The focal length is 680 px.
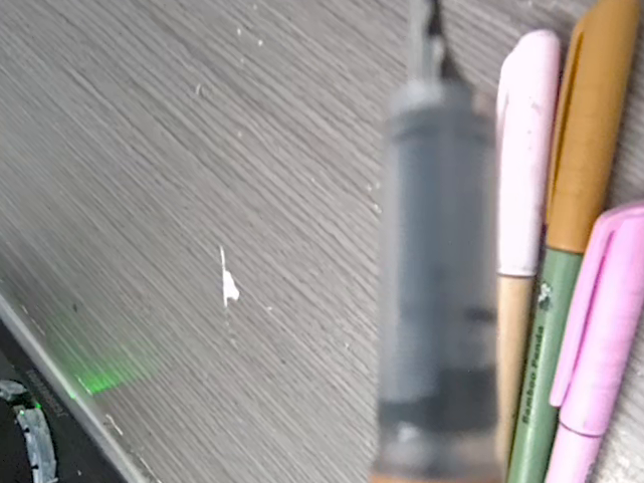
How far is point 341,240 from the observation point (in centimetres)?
23.4

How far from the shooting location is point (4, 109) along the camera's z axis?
1.225 feet

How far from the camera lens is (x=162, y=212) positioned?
0.974 feet

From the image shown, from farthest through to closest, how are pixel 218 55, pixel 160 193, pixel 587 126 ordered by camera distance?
pixel 160 193, pixel 218 55, pixel 587 126

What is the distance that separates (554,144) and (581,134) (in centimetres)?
1.0

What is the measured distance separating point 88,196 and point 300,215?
0.416ft

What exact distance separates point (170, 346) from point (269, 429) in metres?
0.062

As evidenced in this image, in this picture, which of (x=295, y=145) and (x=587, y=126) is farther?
(x=295, y=145)

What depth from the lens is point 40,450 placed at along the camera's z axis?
0.336m

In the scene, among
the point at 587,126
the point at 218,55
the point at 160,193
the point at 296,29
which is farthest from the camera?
the point at 160,193

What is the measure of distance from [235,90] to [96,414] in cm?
16.5

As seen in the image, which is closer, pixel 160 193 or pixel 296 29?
pixel 296 29

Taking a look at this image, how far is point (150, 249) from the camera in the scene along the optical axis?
30.3 cm

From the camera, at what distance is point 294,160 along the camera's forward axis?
0.247 meters

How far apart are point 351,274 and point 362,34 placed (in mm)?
71

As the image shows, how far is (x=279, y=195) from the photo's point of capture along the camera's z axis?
0.252m

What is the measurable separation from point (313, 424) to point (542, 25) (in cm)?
14.5

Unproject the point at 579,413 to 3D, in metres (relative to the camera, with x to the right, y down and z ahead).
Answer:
(0.068, 0.042, 0.165)

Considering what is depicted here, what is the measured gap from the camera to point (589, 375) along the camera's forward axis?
6.44 inches

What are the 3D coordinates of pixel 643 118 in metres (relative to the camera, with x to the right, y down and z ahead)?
(0.082, -0.029, 0.167)

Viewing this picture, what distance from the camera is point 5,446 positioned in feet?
1.078

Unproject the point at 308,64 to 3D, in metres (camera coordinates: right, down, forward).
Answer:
(-0.002, -0.053, 0.241)

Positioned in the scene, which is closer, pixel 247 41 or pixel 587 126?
pixel 587 126
